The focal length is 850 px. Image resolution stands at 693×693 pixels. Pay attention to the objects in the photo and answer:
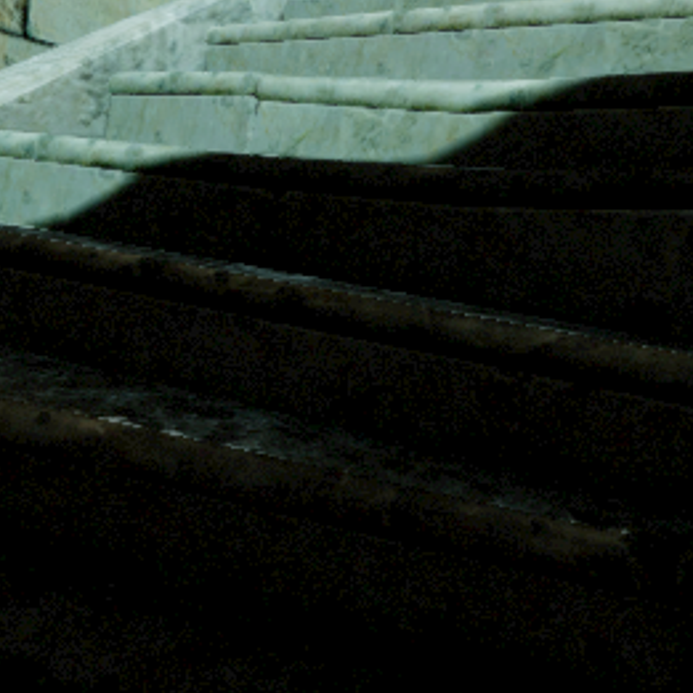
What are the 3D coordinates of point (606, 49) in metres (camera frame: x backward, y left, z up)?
(-2.17, -0.67, 0.78)

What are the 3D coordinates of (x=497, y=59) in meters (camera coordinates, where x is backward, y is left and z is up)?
(-2.36, -0.43, 0.82)

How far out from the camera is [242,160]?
6.55 ft

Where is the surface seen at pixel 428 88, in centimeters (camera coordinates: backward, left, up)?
(-214, -21, 67)

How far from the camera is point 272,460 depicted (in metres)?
1.41

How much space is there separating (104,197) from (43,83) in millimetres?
640

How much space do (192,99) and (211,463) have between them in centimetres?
155

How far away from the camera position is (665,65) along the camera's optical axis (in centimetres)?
209

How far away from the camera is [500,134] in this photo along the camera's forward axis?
206 cm

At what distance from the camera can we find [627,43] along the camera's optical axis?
2.14 metres

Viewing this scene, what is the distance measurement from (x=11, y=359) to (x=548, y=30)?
5.33 feet

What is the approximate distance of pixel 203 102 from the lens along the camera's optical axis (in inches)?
101

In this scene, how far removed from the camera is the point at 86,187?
223cm

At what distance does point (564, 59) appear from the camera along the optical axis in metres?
2.25

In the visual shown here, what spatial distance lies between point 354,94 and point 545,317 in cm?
85

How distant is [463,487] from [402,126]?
110 cm

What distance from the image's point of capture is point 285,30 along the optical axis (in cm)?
284
